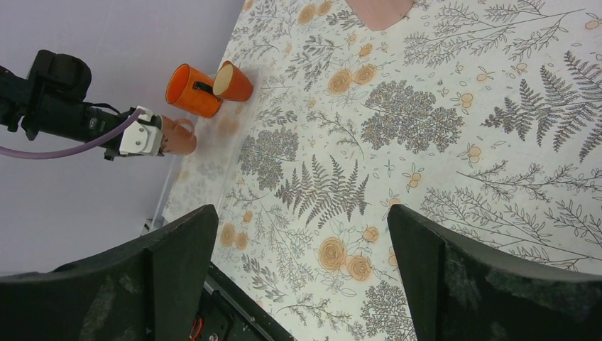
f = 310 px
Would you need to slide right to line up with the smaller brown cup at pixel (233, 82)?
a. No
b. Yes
a
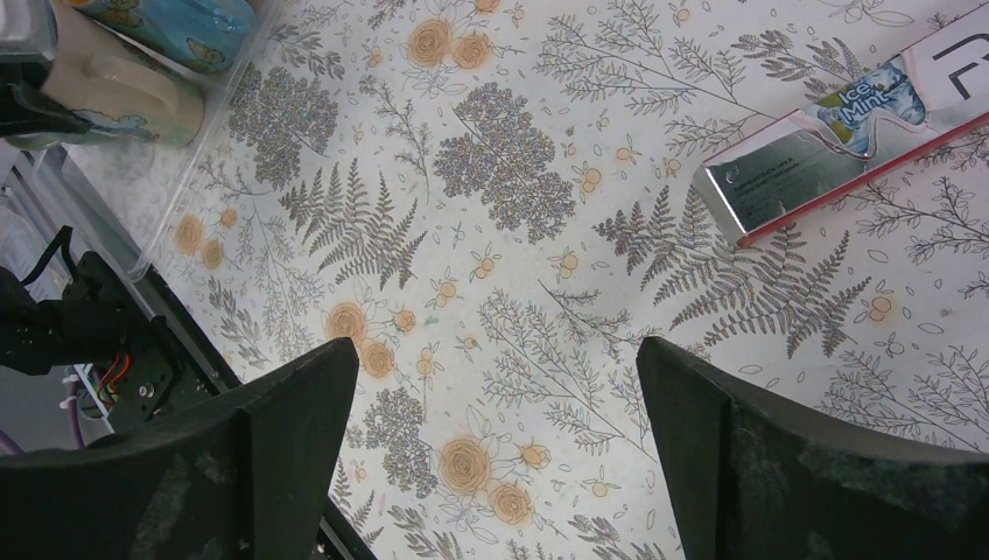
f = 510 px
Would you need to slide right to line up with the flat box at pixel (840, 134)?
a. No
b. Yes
b
